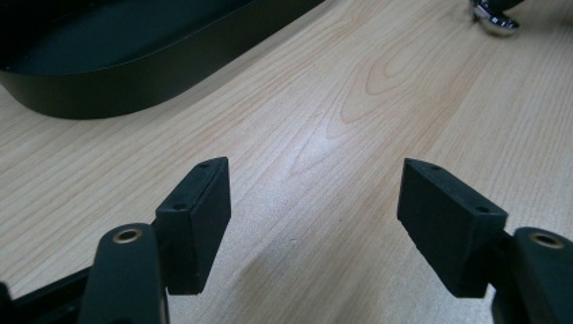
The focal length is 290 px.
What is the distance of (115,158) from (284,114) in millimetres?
94

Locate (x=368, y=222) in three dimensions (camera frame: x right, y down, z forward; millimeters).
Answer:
(36, 26, 129)

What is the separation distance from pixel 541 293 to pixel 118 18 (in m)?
0.295

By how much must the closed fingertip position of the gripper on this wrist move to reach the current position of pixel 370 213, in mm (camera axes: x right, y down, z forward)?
(28, 16, 17)

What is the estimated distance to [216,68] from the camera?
195 millimetres

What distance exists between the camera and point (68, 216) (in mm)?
133

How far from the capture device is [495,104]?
0.170 meters

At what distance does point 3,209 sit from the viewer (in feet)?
0.446

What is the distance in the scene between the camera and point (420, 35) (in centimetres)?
21.6

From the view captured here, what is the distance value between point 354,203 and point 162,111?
0.400 ft

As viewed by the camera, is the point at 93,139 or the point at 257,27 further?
the point at 257,27

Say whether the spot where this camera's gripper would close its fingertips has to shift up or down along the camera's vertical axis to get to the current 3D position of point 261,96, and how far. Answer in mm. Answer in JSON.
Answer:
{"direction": "up", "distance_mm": 48}

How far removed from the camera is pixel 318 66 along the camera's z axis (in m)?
0.196

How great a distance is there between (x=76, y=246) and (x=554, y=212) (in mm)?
209

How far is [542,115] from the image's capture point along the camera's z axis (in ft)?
0.539

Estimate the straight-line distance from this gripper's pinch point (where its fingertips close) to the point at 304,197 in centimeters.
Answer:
2.5

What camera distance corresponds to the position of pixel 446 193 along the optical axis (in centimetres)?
7.3

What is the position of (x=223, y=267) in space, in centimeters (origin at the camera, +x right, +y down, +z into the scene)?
(-2.5, 4.3, 11.8)

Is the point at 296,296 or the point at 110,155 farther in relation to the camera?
the point at 110,155

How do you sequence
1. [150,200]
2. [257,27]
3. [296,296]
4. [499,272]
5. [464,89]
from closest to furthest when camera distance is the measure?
[499,272]
[296,296]
[150,200]
[464,89]
[257,27]

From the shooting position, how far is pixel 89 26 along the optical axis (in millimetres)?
230

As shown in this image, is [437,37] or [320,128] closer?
[320,128]

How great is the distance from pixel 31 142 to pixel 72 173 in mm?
38

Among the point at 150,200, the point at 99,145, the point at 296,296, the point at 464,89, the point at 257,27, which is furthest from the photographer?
the point at 257,27

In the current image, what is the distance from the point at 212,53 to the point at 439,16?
180mm

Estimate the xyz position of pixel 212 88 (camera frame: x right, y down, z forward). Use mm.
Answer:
(-47, -47, 185)

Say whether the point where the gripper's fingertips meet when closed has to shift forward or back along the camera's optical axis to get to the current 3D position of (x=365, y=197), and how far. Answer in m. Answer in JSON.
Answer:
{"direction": "forward", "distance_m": 0.022}
